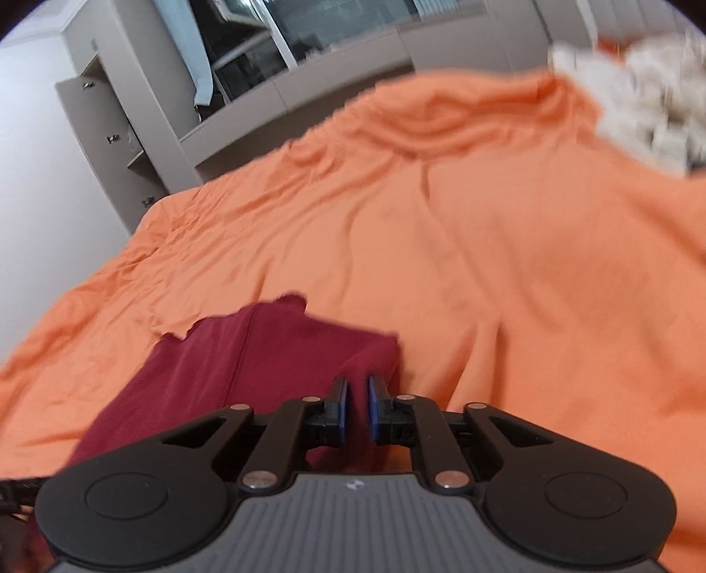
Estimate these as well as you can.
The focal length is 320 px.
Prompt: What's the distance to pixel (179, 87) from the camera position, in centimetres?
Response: 157.9

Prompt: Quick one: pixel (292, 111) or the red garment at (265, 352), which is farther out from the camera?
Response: pixel (292, 111)

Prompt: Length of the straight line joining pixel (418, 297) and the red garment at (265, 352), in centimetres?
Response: 12.8

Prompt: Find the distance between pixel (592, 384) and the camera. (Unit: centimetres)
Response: 13.9

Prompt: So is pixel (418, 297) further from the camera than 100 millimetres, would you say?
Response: Yes.

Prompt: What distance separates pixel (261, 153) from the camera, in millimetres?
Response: 1801

